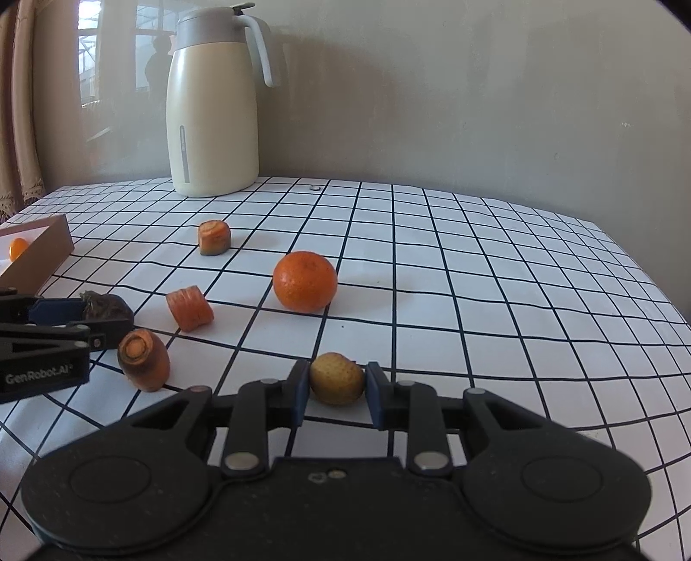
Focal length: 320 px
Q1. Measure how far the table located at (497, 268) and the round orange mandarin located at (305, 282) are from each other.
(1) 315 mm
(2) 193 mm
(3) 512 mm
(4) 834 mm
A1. 2

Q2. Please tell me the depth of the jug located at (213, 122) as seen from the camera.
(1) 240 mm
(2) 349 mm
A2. 2

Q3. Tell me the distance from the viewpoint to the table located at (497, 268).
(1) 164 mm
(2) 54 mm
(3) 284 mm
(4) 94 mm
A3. 3

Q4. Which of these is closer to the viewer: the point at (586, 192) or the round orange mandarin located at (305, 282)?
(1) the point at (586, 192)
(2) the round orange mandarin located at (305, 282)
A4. 2

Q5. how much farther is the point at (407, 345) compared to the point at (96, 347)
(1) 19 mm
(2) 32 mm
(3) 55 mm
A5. 3

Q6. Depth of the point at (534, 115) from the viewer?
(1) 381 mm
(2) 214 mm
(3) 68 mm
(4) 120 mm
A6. 1

